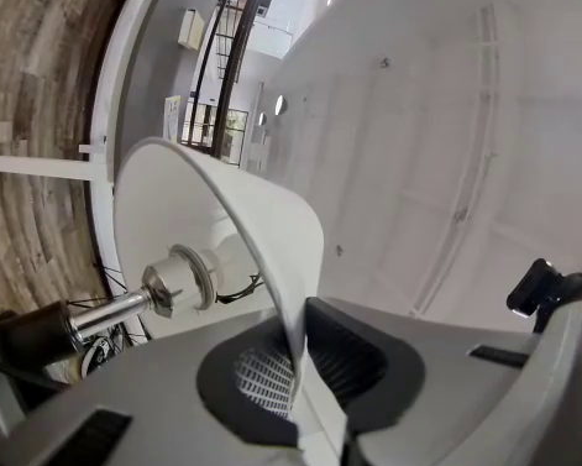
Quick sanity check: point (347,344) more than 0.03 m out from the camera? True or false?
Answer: true
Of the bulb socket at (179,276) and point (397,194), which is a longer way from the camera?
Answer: point (397,194)
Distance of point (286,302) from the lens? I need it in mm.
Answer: 86 mm
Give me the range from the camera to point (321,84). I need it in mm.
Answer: 3116 mm
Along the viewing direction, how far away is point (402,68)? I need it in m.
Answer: 1.748 m
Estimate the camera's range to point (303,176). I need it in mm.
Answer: 3976 mm
